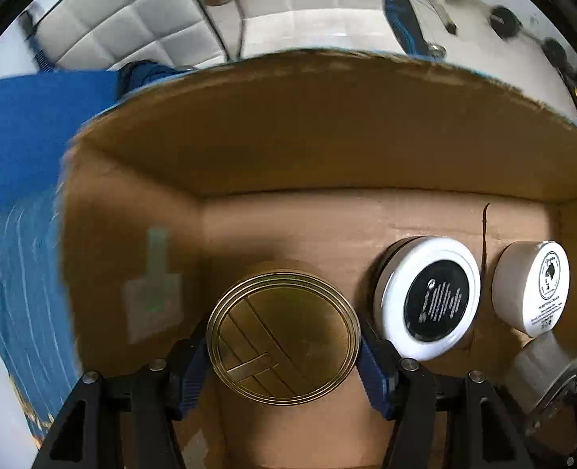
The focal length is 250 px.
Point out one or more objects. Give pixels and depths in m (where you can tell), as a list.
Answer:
- blue striped cloth [20, 283]
- cardboard box [320, 139]
- round gold tin [283, 337]: 0.092 m

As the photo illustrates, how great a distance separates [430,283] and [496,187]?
0.090 metres

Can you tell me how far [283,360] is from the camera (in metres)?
0.091

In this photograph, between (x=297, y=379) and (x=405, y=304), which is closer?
(x=297, y=379)

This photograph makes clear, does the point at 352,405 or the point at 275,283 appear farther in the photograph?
the point at 352,405

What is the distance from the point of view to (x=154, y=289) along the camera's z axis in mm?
113

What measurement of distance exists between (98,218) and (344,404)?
0.648ft

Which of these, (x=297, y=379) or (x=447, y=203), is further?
(x=447, y=203)

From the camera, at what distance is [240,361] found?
91mm

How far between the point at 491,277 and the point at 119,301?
0.776ft

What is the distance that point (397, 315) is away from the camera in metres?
0.124

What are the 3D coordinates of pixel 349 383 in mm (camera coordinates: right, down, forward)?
(45, 109, 156)

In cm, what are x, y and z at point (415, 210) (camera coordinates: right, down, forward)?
(8.5, -1.7, 15.3)

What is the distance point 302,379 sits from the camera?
91mm

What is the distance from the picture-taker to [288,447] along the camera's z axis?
159 mm

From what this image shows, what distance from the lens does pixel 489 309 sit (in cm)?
14.2

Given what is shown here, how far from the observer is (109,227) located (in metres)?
0.085

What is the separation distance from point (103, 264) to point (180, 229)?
6.1cm
